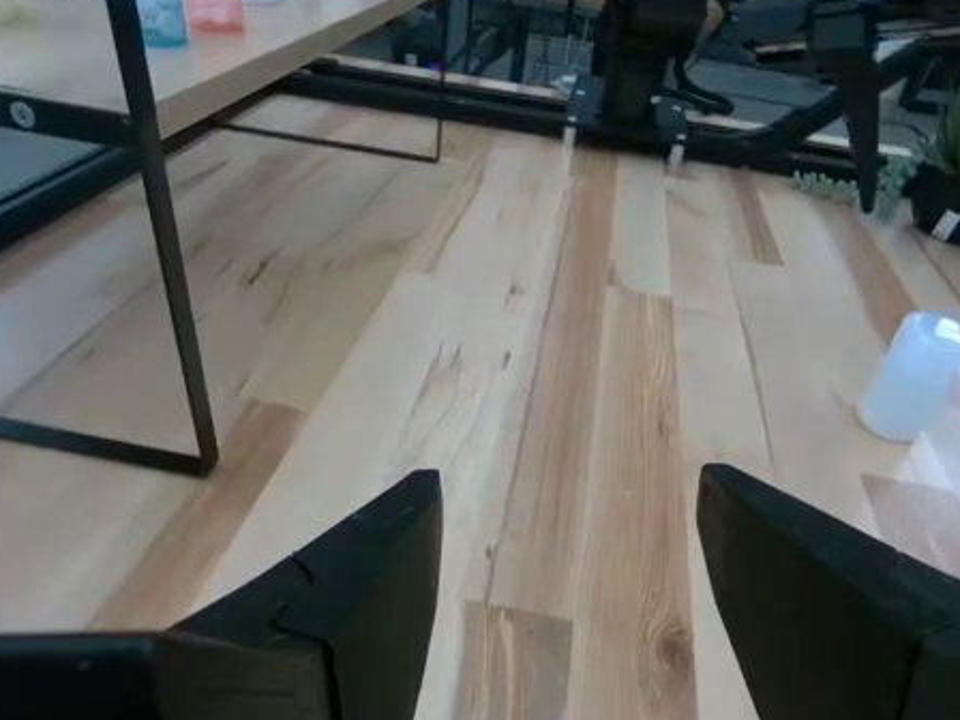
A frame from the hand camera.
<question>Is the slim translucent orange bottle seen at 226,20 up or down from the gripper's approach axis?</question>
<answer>For pointing at the slim translucent orange bottle seen at 226,20, the required vertical shift in gripper coordinates is up.</answer>
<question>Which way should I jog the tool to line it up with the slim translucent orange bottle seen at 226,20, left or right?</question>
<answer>It's left for the slim translucent orange bottle seen at 226,20.</answer>
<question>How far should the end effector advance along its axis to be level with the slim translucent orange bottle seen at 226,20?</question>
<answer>Estimated 0.229 m.</answer>
